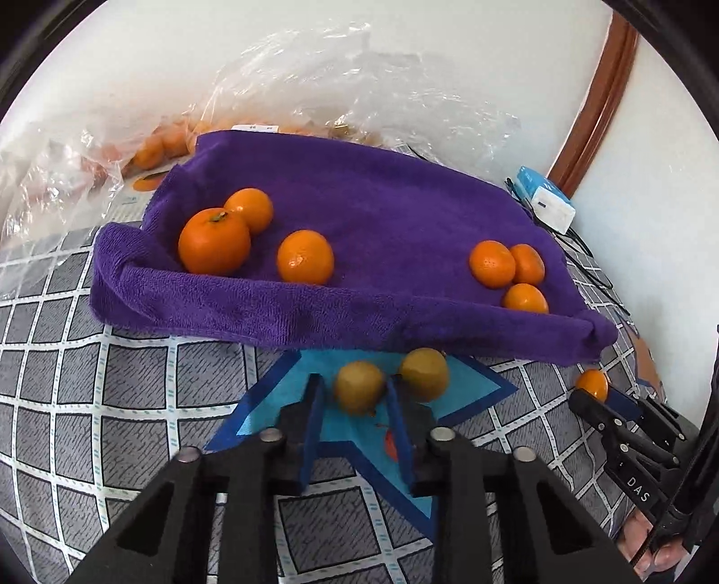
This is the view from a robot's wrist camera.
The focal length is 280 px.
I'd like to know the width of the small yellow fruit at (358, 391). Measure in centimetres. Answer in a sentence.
The real width of the small yellow fruit at (358, 391) is roughly 2.2 cm.

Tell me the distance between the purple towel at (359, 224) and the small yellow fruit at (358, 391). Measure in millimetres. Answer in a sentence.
The segment joining the purple towel at (359, 224) and the small yellow fruit at (358, 391) has a length of 138 mm.

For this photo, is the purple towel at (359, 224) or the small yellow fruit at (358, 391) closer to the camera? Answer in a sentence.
Out of the purple towel at (359, 224) and the small yellow fruit at (358, 391), closest to the camera is the small yellow fruit.

